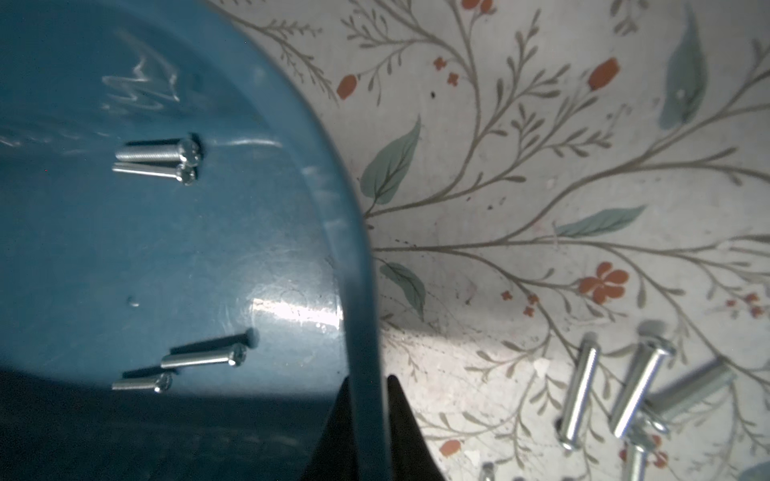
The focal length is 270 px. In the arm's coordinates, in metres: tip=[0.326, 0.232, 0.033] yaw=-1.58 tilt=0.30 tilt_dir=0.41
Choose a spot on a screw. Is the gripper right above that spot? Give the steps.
Screw: pixel (653, 349)
Where the gripper would land: (383, 347)
Error right in the picture ≈ 0.101 m
Error up in the picture ≈ 0.011 m
Picture right, in the arm's axes = (cos(yaw), sin(yaw)) = (cos(-1.58), sin(-1.58)) = (-0.009, -1.000)
Picture up, in the arm's axes = (-sin(yaw), cos(yaw)) = (1.000, -0.009)
Move = error right × picture right + error up × picture up = 0.101 × (-0.009, -1.000) + 0.011 × (1.000, -0.009) = (0.010, -0.101) m
New position = tip + move = (0.326, 0.232) + (0.010, -0.101) = (0.336, 0.131) m
Distance to move = √(0.010² + (-0.101)²) = 0.101 m
Lined up (within 0.02 m)? 0.101 ≥ 0.02, so no
